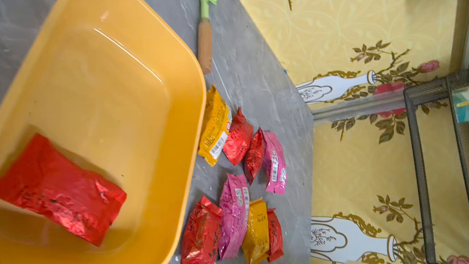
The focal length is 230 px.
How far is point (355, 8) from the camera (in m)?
0.521
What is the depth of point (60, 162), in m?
0.193
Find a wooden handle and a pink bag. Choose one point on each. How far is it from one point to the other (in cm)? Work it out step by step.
Wooden handle: at (204, 26), depth ≈ 37.5 cm
Pink bag: at (235, 197), depth ≈ 36.6 cm
Gap across the image ≈ 26.7 cm
Depth gap = 37.5 − 36.6 = 0.9 cm
Total distance = √(gap across the image² + depth gap²) = √(26.7² + 0.9²) = 26.7 cm
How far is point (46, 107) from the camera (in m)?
0.210
